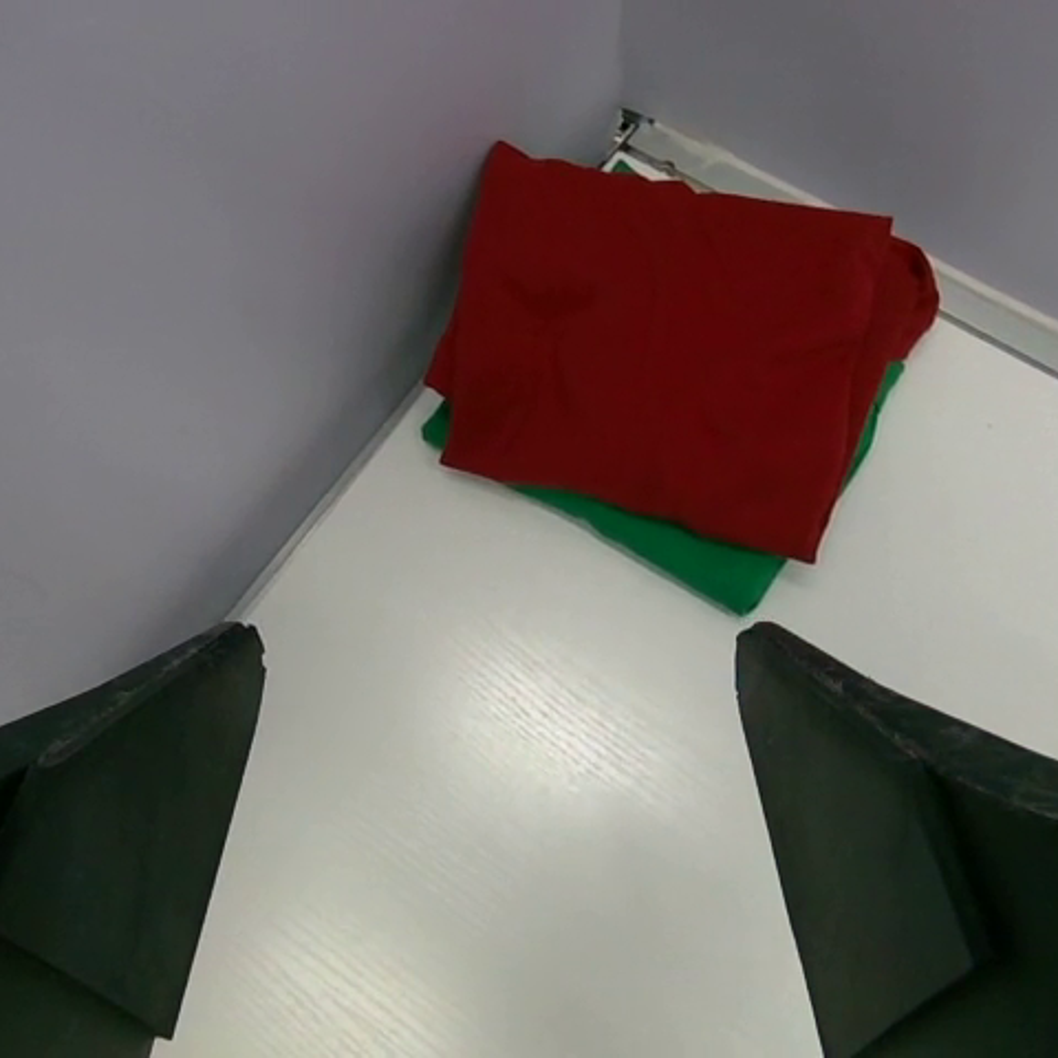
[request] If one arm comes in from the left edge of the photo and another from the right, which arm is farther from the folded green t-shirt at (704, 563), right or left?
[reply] Left
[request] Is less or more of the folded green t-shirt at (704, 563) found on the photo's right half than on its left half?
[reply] More
